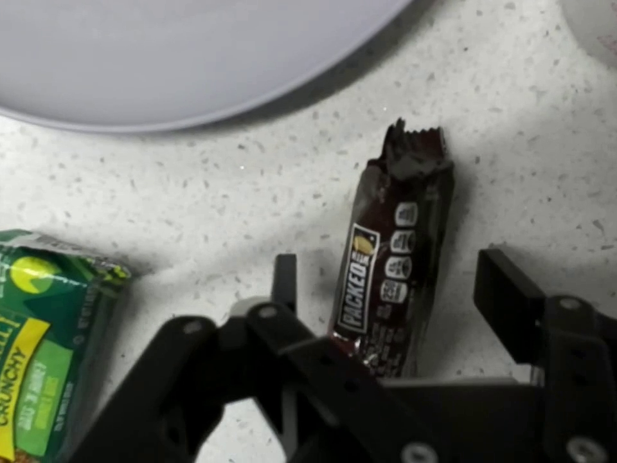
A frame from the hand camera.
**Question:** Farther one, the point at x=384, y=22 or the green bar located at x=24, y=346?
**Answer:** green bar located at x=24, y=346

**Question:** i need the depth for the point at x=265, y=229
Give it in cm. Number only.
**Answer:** 17.4

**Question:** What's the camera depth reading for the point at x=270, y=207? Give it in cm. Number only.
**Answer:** 17.2

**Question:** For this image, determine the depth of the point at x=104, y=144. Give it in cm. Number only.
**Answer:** 17.0

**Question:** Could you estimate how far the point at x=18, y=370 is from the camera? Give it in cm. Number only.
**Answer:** 17.3

